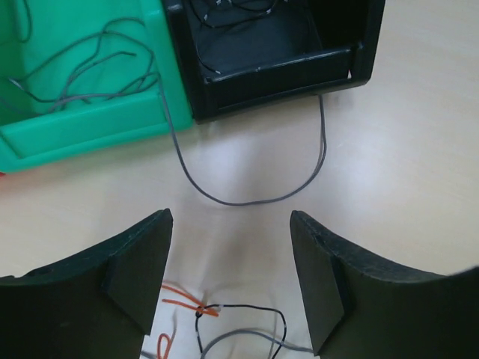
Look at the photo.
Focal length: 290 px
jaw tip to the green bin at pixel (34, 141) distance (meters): 0.12
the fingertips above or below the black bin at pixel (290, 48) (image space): below
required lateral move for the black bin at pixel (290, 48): right
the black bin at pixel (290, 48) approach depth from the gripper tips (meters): 0.14
